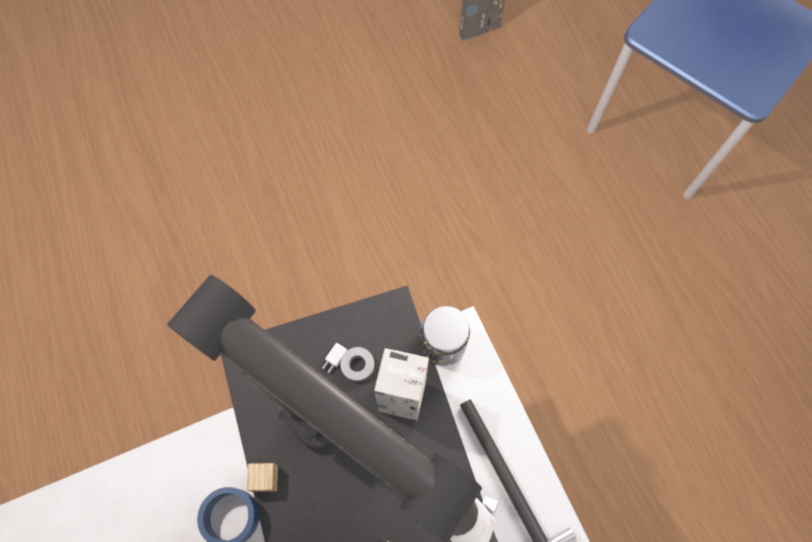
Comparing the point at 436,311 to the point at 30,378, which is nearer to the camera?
the point at 436,311

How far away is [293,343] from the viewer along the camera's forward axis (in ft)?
4.26

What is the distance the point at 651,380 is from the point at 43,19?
2422 millimetres

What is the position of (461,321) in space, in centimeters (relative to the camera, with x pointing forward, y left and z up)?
(120.4, -9.9, -9.0)

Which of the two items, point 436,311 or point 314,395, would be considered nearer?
point 314,395

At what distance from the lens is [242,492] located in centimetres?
115.5

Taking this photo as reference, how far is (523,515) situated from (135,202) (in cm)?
161.1

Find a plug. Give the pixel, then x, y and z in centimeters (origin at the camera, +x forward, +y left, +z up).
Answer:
(335, 356), at (127.3, 13.3, -16.0)

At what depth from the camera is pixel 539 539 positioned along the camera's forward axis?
115.0cm

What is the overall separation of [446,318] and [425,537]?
1.248 feet

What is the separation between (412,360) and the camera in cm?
108.7

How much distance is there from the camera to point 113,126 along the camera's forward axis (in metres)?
2.28

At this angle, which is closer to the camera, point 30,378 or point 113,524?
point 113,524

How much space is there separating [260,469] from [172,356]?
0.94 m

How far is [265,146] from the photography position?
2256 mm

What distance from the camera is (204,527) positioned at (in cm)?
113.5

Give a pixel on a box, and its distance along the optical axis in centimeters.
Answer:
(401, 384), 107.3 centimeters

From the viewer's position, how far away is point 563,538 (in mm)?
1150

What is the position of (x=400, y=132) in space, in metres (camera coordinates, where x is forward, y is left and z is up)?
(2.275, 0.019, 0.466)
